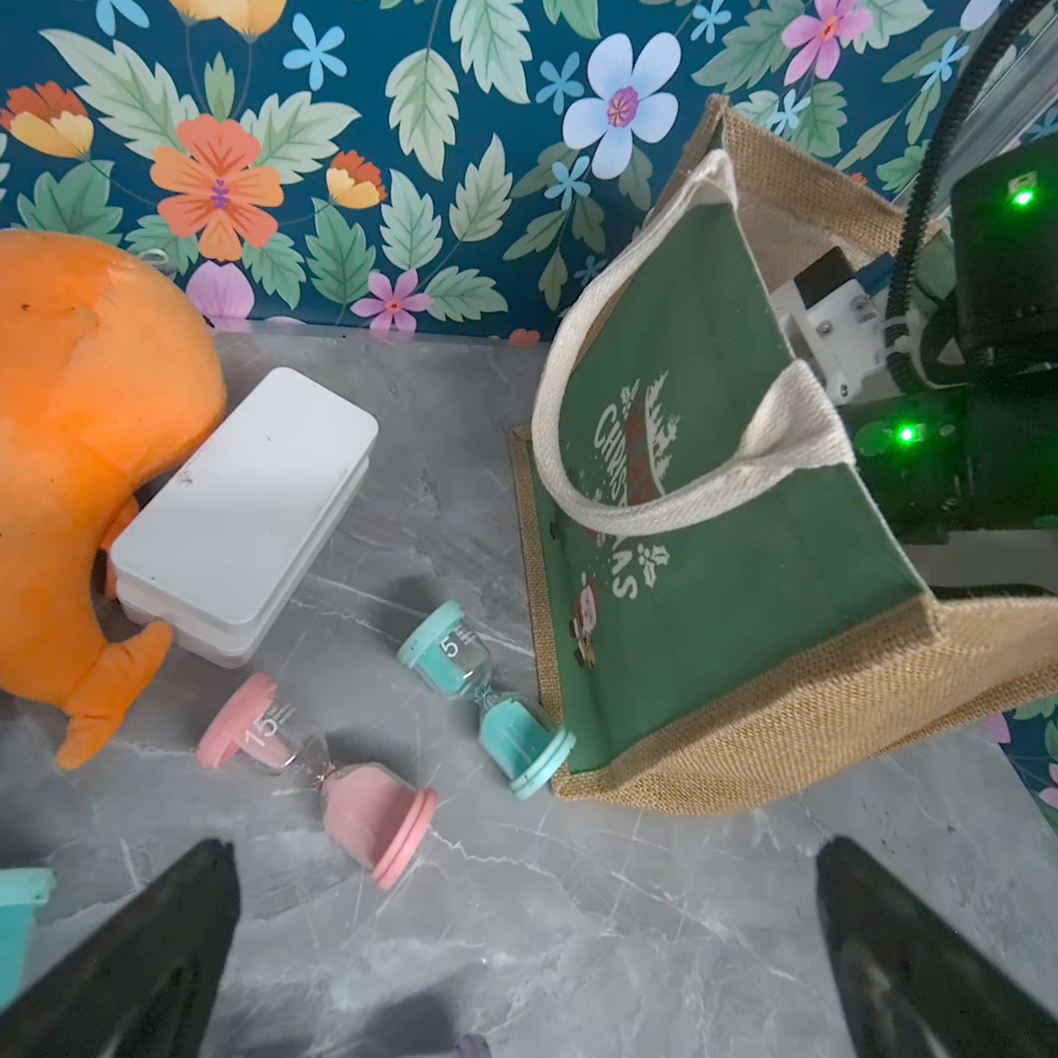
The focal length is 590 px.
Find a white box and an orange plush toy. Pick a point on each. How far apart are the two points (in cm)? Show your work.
White box: at (214, 553), depth ≈ 26.9 cm
Orange plush toy: at (62, 354), depth ≈ 24.8 cm
Difference in the image plane ≈ 9.5 cm
Depth difference = 26.9 - 24.8 = 2.1 cm
Straight-line distance = √(difference in the image plane² + depth difference²) = √(9.5² + 2.1²) = 9.7 cm
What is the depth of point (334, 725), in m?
0.306
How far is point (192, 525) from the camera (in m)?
0.271
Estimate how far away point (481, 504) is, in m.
0.415
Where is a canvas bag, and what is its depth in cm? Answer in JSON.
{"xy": [749, 644], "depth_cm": 22.6}
